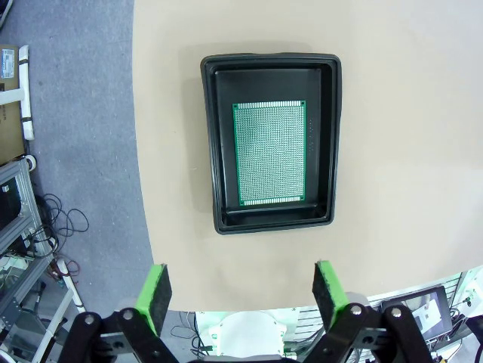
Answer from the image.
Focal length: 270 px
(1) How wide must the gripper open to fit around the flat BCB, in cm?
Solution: 7.8
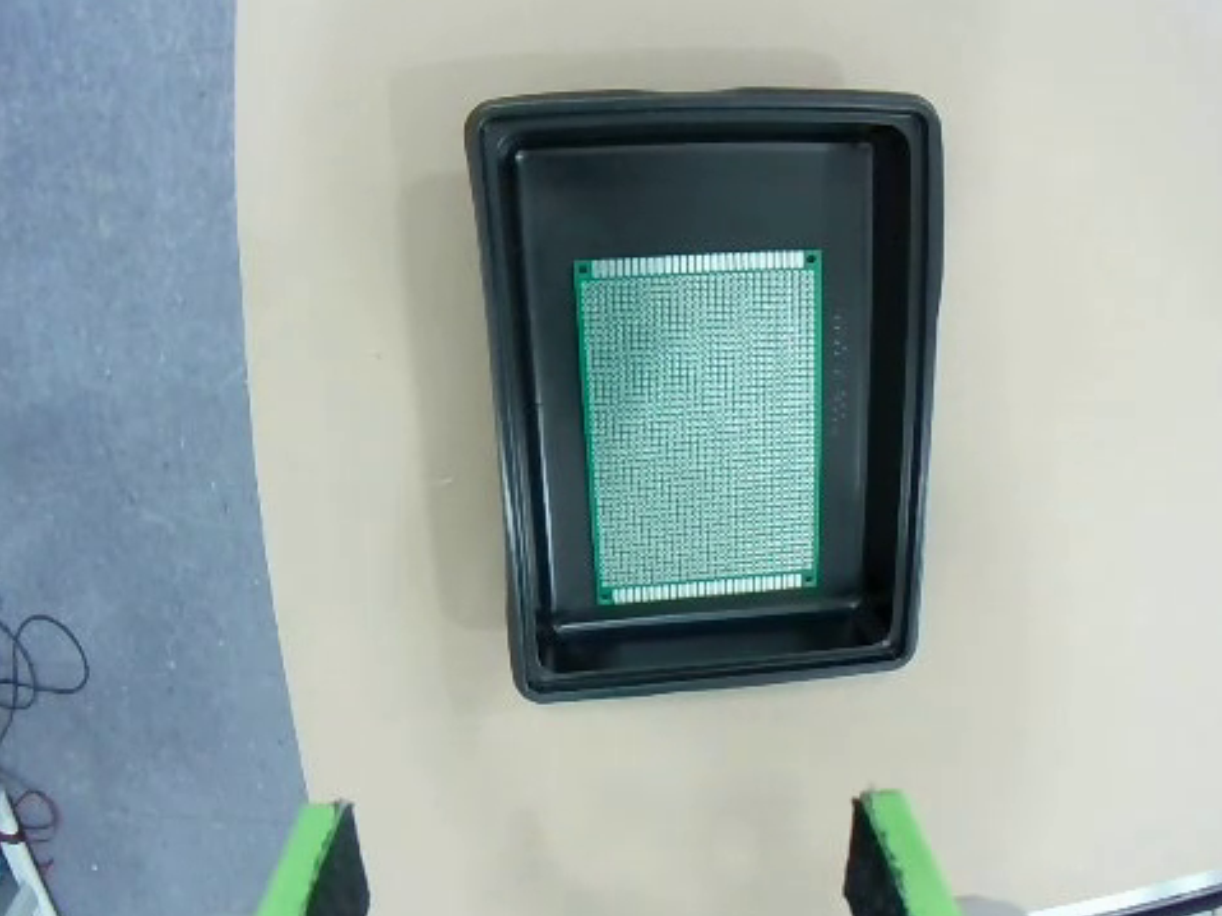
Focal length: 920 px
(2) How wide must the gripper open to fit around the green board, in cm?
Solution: 7.9
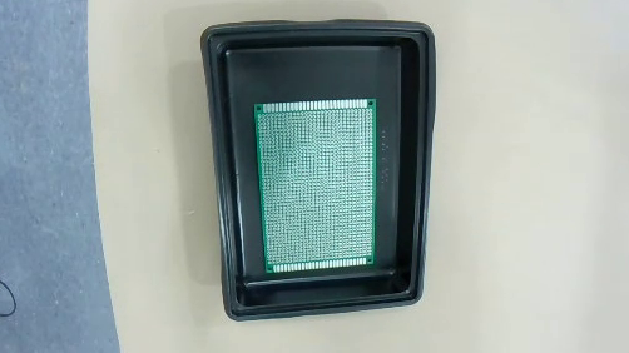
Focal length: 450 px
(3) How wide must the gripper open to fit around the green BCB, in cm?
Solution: 7.9
